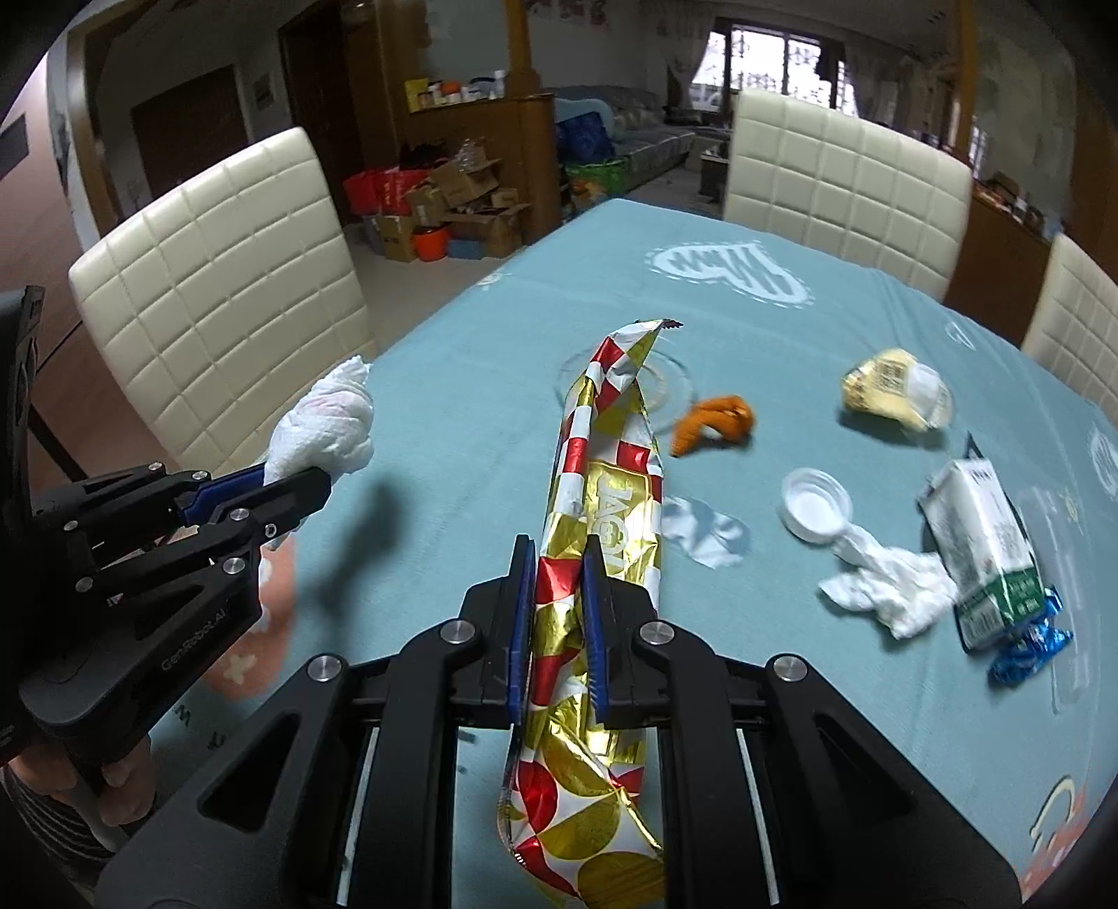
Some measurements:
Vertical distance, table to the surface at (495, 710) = 4.2 in
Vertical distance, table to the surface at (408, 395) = 0.0 in
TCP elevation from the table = 2.3 in
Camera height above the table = 7.1 in
